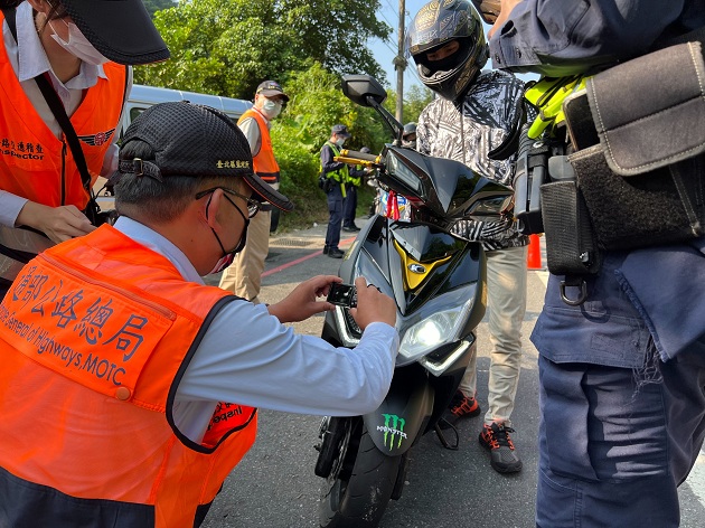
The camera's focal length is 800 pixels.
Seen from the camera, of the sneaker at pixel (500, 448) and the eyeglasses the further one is the sneaker.
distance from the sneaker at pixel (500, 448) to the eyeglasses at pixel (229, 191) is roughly 1.32 metres
